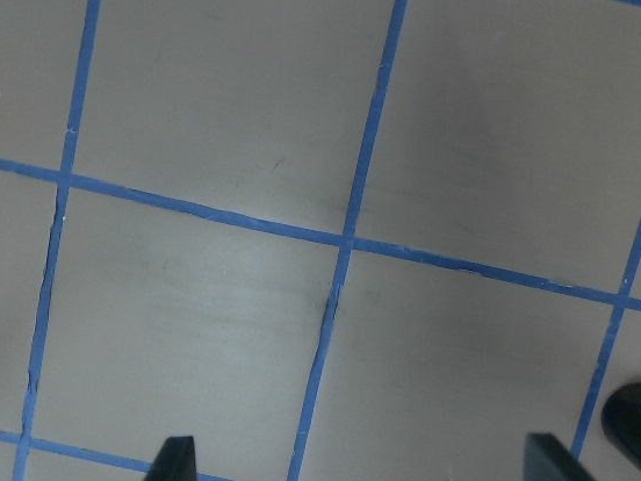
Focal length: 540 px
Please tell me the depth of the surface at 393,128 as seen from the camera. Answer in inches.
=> ~17.4 in.
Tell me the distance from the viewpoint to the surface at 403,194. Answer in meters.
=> ~0.449 m.
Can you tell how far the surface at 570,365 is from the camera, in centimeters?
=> ~46.7 cm.
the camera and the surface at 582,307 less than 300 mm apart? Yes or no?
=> No.
